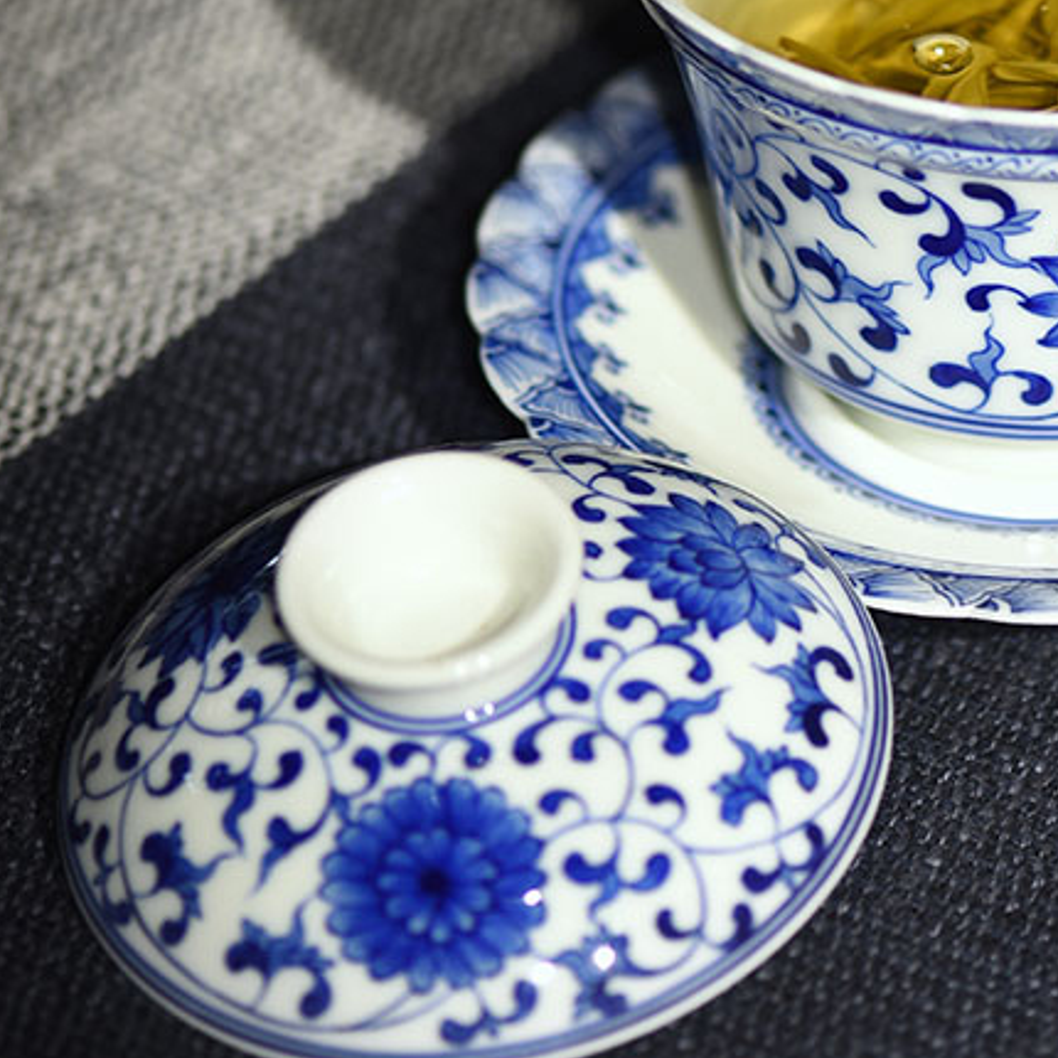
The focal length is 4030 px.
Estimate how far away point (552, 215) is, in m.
0.46
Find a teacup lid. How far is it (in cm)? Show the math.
Location: (473, 761)
Edge pixels: (67, 857), (879, 665)
Apparent span = √((879 - 67)² + (857 - 665)²) = 834 px
Real span ≈ 7.9 cm
Distance = focal length · real span / apparent span = 4030 · 7.9 / 834 = 38.2 cm
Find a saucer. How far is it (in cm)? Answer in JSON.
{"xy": [1049, 525], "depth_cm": 43.1}
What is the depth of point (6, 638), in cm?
43.1
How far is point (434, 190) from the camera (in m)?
0.49
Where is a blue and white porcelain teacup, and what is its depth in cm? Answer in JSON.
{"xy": [1042, 198], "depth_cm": 40.1}
